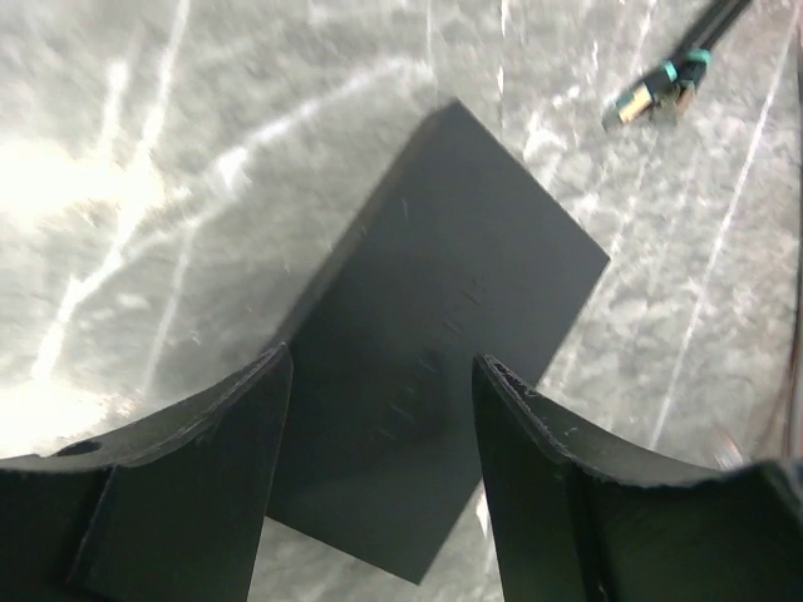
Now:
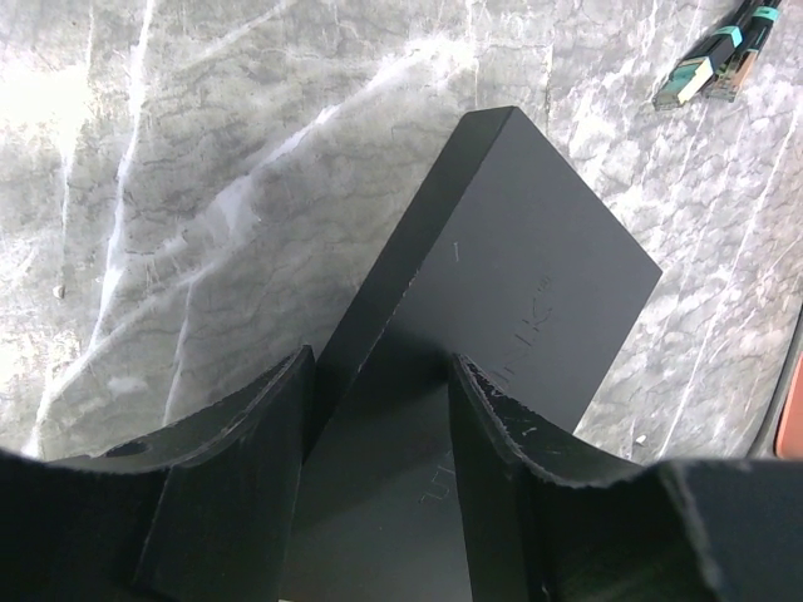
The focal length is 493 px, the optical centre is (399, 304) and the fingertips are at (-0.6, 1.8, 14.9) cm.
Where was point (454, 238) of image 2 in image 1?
[404, 198]
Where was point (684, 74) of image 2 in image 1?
[625, 99]
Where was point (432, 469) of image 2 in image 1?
[385, 405]
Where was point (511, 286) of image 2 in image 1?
[457, 246]
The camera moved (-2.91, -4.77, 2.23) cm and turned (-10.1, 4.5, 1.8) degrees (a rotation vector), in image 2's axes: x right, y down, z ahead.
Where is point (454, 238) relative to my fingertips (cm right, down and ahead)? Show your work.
Match in image 1: (404, 198)
Lens distortion: small
Corrected for the turn = (404, 198) rotated by (10.1, -4.5, -1.8) degrees = (359, 103)
Shift in y = 103 - 238 = -135 px
Pixels from centre = 103 - 304 = -201 px
Depth = (focal length × move down - pixels from centre × move ahead) / shift = (493 × (-4.77) - (-201) × 2.23) / (-135) = (-2351.61 - (-448.23)) / (-135) = -1903.38 / (-135) = 14.1 cm
Right of the camera = (x - centre x) × depth / focal length = (454 - 399) × 14.1 / 493 = 1.6 cm
Down from the camera = (y - centre y) × depth / focal length = (238 - 304) × 14.1 / 493 = -1.9 cm
From the fingertips = (right, down, depth) - fingertips = (1.6, -1.9, 14.1) - (-0.6, 1.8, 14.9) = (2.2, -3.7, -0.8) cm
Between the fingers? no
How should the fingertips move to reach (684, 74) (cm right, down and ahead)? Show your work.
Match in image 1: (625, 99)
Lens distortion: small
Corrected for the turn = (625, 99) rotated by (10.1, -4.5, -1.8) degrees = (590, -10)
Shift in x = 590 - 684 = -94 px
Pixels from centre = 590 - 399 = 191 px
Depth = (focal length × move right - pixels from centre × move ahead) / shift = (493 × (-2.91) - 191 × 2.23) / (-94) = (-1434.63 - 425.93) / (-94) = -1860.56 / (-94) = 19.8 cm
Right of the camera ≈ 11.6 cm
Down from the camera ≈ -9.4 cm
From the fingertips = (right, down, depth) - fingertips = (11.6, -9.4, 19.8) - (-0.6, 1.8, 14.9) = (12.2, -11.2, 4.9) cm
Between the fingers? no
